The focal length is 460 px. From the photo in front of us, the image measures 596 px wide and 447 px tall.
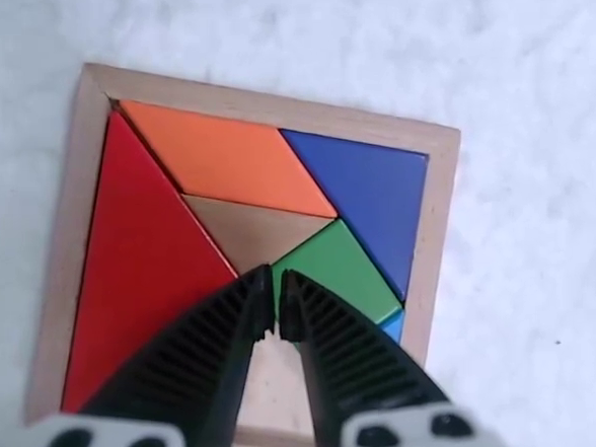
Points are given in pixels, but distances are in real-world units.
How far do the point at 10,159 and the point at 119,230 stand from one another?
4.5 centimetres

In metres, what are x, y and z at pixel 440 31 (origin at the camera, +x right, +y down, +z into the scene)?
(0.047, -0.063, 0.153)

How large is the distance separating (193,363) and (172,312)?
0.051 metres

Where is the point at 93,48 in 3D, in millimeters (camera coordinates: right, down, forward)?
(-66, -57, 149)

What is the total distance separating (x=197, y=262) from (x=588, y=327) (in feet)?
0.424

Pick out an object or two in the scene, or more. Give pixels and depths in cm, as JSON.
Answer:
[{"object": "pale wood-tone triangle", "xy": [251, 231], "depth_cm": 14.3}, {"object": "red triangle", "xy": [140, 262], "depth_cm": 14.2}]

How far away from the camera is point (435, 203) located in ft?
0.475

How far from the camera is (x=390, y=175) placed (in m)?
0.144

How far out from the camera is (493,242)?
0.152 m

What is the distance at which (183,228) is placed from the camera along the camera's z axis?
5.59 inches

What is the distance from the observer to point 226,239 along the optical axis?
142mm

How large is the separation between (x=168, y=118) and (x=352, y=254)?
0.071 meters

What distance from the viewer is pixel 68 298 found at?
143mm

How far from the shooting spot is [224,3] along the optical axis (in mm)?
151

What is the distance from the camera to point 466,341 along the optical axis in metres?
0.152
